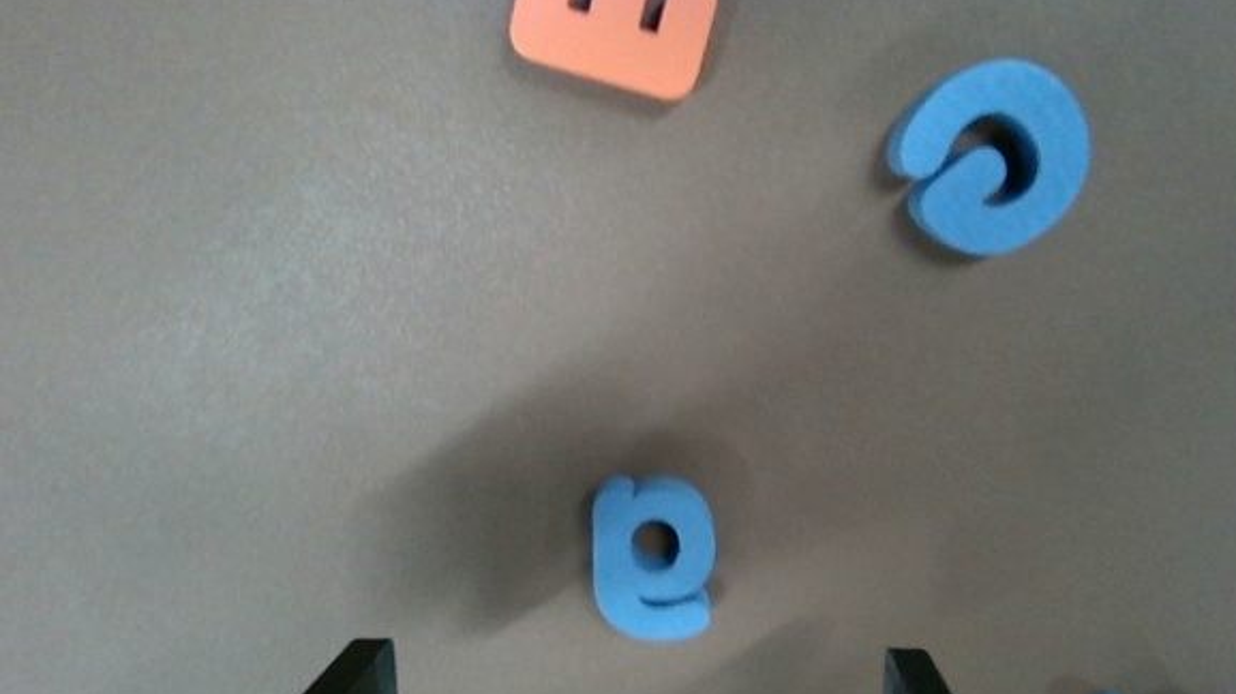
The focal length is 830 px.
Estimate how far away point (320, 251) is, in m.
0.152
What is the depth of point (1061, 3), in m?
0.143
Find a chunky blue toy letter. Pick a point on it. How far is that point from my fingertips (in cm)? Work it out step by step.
Where the fingertips would meet: at (640, 687), depth ~ 16.4 cm
Chunky blue toy letter: at (1016, 95), depth ~ 13.9 cm
Forward = object depth - fingertip depth = 13.9 - 16.4 = -2.5 cm
Right of the fingertips ~ 6.5 cm
Down from the fingertips ~ -10.9 cm
Total distance = sqrt(forward**2 + right**2 + down**2) = sqrt((-2.5)**2 + 6.5**2 + (-10.9)**2) = 12.9 cm
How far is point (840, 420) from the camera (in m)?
0.164
